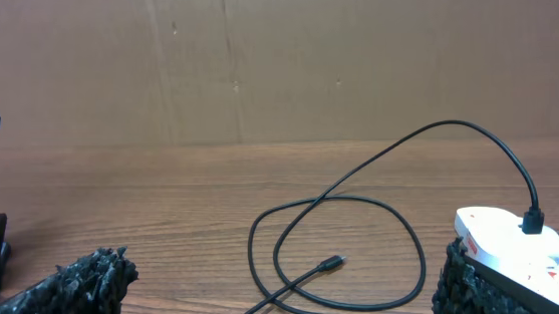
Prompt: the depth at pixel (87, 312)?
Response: Approximately 8.0 centimetres.

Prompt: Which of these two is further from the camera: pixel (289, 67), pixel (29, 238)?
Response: Farther: pixel (289, 67)

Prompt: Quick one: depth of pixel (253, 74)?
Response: Close to 59.6 centimetres.

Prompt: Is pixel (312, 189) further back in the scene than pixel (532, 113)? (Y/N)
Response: N.

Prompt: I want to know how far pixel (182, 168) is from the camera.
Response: 57.9 centimetres.

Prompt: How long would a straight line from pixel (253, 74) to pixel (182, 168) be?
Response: They're about 21.2 centimetres apart.

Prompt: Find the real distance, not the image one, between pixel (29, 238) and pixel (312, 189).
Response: About 38.5 centimetres, straight-line.

